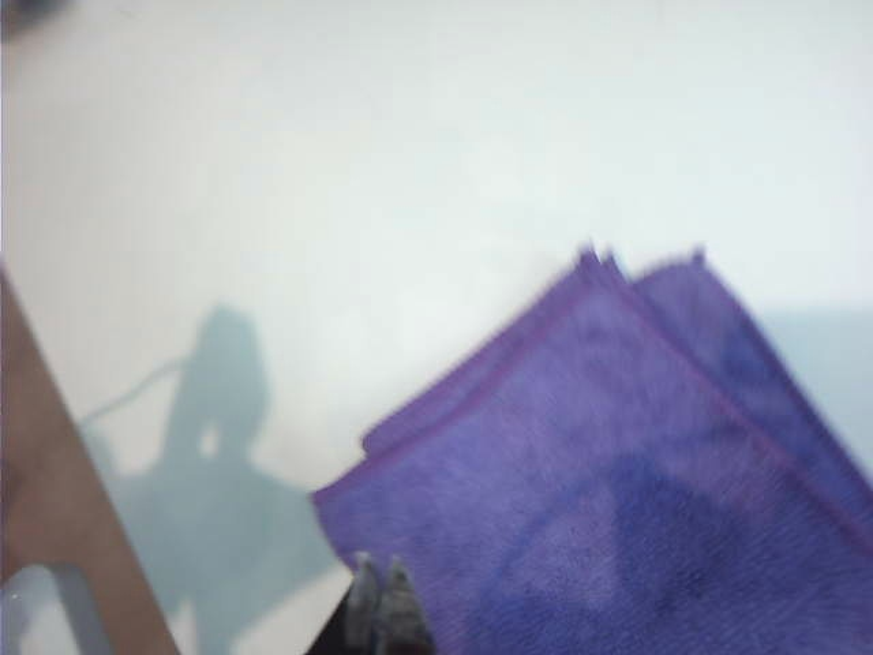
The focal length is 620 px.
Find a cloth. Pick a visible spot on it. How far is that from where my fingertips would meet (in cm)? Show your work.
Where the fingertips would meet: at (386, 567), depth ≈ 9.6 cm
Cloth: at (628, 478), depth ≈ 21.0 cm
Forward = object depth - fingertip depth = 21.0 - 9.6 = 11.4 cm
Right of the fingertips ≈ 7.1 cm
Down from the fingertips ≈ 1.4 cm
Total distance = sqrt(forward^2 + right^2 + down^2) = sqrt(11.4^2 + 7.1^2 + 1.4^2) = 13.5 cm
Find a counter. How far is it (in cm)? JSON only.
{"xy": [343, 164], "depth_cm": 30.9}
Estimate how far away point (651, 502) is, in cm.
20.4
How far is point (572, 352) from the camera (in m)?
0.222
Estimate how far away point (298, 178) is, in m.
0.322
